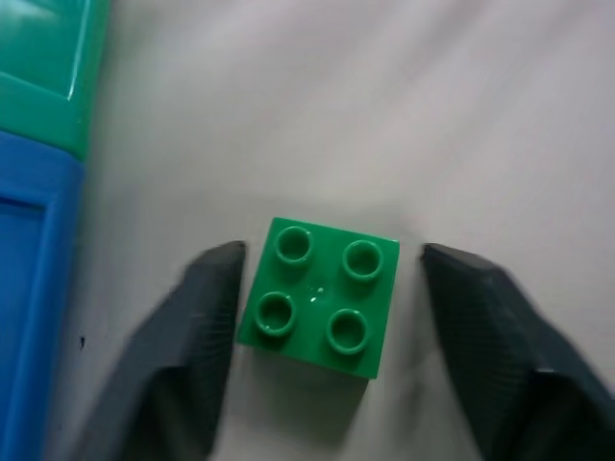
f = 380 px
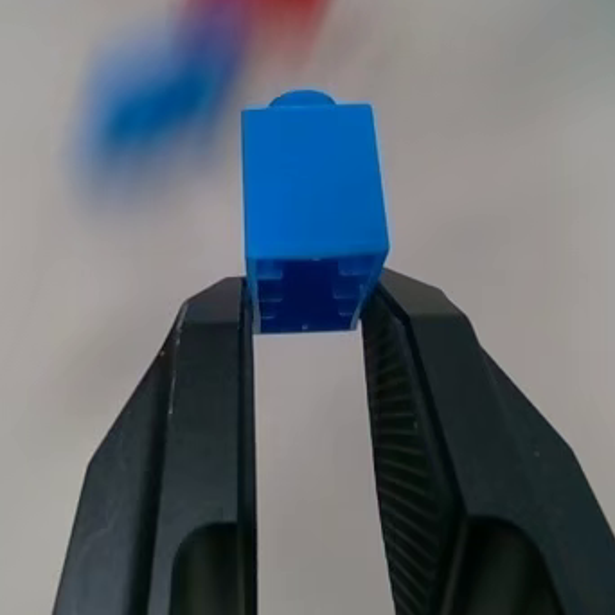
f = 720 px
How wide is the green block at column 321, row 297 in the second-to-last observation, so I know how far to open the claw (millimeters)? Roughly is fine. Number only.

33

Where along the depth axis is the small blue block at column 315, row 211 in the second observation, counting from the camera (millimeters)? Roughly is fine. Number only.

86

